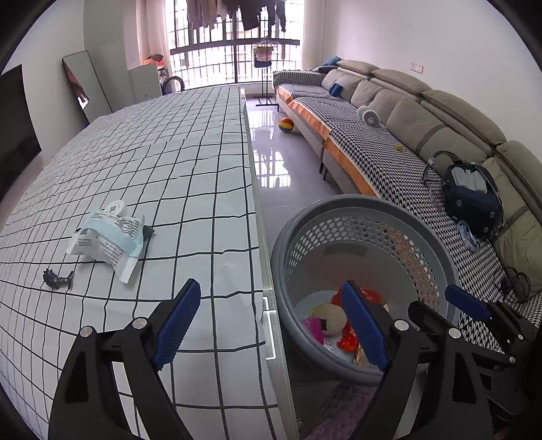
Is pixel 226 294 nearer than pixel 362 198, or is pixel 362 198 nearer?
pixel 226 294

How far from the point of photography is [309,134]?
1539 mm

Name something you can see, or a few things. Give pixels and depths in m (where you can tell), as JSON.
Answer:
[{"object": "small dark toy", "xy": [55, 279]}, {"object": "dark blue bag", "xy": [470, 196]}, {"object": "coloured ball", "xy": [286, 125], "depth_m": 2.048}, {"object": "long sofa", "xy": [390, 135], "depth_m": 1.171}, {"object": "grey perforated basket", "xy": [420, 226], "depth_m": 0.263}, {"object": "mirror", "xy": [86, 88]}]

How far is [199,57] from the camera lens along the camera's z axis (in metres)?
2.596

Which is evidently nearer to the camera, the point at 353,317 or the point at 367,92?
the point at 353,317

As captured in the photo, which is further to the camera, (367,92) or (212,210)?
(367,92)

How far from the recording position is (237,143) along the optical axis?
13.72 inches

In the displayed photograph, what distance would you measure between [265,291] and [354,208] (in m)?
0.212

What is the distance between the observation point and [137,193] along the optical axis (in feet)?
0.851

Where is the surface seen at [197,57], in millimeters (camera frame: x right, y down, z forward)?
(-1310, -2996, 2592)

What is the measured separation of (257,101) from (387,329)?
371.3cm

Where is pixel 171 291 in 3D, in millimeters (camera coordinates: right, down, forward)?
(-91, 59, 167)

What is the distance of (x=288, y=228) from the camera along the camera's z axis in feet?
0.823

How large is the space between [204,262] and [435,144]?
138.7cm

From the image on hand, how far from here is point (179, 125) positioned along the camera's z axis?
1.425 ft

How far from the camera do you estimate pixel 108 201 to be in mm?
249

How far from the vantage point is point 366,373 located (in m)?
0.135

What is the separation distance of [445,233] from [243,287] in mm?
807
